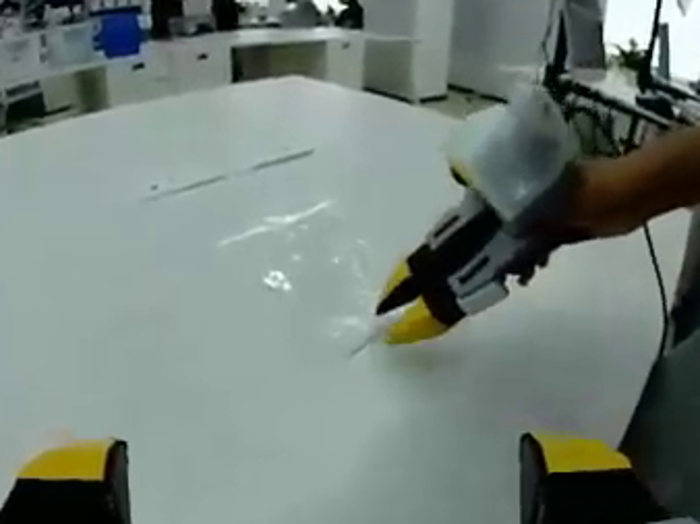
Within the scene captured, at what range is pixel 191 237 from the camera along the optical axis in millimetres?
469

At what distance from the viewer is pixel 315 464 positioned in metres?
0.256

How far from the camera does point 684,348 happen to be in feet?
1.013

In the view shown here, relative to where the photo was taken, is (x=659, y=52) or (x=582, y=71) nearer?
(x=582, y=71)

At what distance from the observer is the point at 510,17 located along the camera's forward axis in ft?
14.213

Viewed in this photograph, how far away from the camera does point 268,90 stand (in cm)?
114.1

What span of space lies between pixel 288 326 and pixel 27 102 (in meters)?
4.450

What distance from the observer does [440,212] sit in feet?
1.840

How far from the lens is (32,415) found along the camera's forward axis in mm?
247

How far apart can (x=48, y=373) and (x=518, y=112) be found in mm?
384

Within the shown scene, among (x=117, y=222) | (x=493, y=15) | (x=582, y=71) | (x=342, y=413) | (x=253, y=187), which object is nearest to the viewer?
(x=342, y=413)

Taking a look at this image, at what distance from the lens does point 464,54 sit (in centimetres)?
487.7

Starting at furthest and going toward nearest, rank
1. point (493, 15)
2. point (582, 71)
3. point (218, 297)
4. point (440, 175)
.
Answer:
point (493, 15)
point (582, 71)
point (440, 175)
point (218, 297)

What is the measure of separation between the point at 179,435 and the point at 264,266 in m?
0.209

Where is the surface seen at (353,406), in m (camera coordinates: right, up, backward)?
(0.003, -0.102, -0.298)

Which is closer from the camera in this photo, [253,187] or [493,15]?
[253,187]

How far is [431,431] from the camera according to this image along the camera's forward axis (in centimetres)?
28.2

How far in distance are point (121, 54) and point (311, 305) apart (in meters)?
2.470

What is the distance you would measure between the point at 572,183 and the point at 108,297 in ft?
1.293

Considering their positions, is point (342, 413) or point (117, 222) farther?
point (117, 222)

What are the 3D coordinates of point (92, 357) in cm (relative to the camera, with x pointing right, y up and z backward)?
(-20.6, -8.0, -30.6)

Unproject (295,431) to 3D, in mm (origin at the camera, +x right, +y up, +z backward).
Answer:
(-35, -113, -276)

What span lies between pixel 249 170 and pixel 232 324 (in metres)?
0.340
